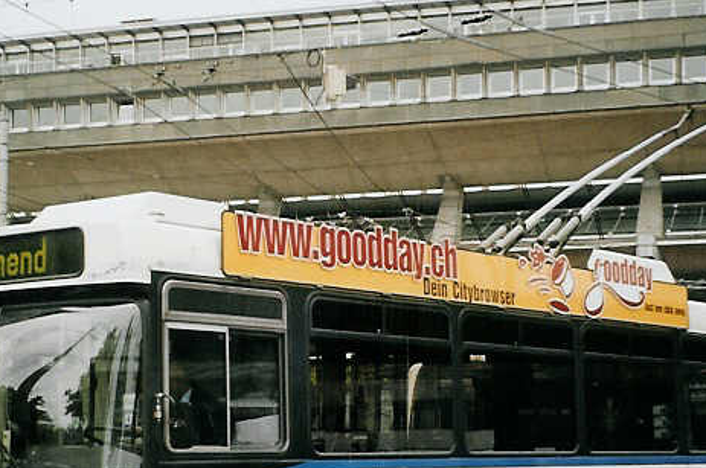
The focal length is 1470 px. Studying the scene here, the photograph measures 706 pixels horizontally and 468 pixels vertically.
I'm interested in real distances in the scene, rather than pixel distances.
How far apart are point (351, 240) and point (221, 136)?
34.6 feet

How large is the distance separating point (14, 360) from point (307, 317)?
180cm

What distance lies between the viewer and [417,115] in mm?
25561

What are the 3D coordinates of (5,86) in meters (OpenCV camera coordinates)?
(-4.43, -1.89, 18.71)

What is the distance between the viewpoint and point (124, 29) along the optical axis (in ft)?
52.5

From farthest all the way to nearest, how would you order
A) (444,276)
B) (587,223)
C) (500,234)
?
(587,223), (500,234), (444,276)

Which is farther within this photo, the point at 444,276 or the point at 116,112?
the point at 116,112

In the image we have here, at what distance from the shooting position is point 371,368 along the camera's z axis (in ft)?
30.5

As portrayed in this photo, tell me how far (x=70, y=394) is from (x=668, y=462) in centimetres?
602

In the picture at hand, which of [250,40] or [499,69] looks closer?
[250,40]

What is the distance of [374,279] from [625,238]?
15.2m

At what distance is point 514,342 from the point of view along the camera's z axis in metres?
10.6

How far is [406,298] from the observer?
31.8ft

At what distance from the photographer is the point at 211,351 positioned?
8227 millimetres

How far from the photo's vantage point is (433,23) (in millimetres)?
19634

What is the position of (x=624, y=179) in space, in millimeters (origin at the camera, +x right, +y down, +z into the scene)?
(3223, -647, 17633)

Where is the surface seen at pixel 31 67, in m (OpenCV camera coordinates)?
(-3.98, -2.05, 18.17)

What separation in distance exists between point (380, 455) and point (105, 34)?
8.59 m

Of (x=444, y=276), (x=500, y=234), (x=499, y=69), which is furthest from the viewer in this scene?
(x=499, y=69)

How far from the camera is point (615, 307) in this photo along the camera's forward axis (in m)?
11.8

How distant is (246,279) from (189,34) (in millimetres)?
8942

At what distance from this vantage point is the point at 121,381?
25.5 ft

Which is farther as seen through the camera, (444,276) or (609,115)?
(609,115)
